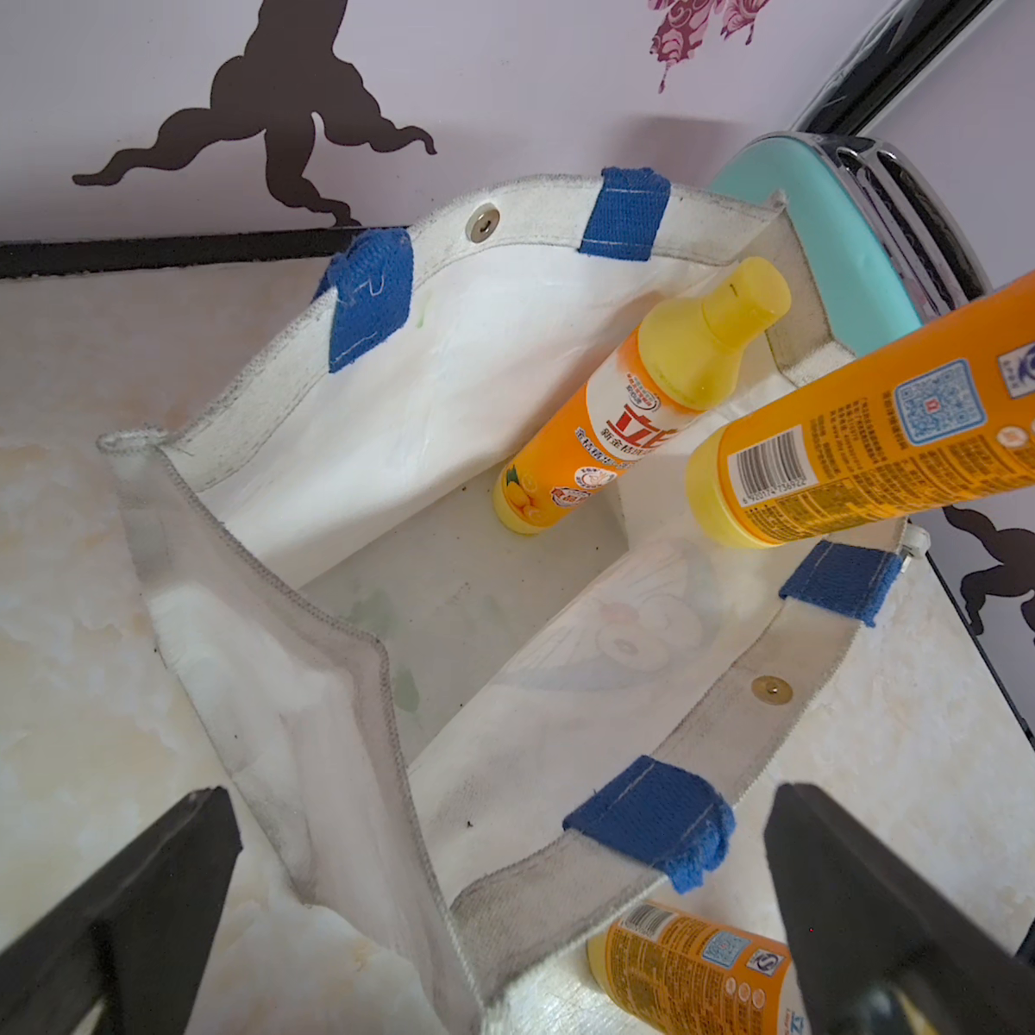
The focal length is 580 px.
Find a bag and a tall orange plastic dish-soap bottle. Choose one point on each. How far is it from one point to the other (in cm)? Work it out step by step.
Bag: pixel (608, 641), depth ≈ 25.4 cm
Tall orange plastic dish-soap bottle: pixel (666, 375), depth ≈ 27.3 cm
Offset across the image ≈ 11.7 cm
Depth offset = 27.3 - 25.4 = 1.9 cm
Total distance = sqrt(offset across the image^2 + depth offset^2) = sqrt(11.7^2 + 1.9^2) = 11.9 cm
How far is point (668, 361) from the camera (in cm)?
27.2
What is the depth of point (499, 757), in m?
0.211
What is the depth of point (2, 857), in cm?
26.4
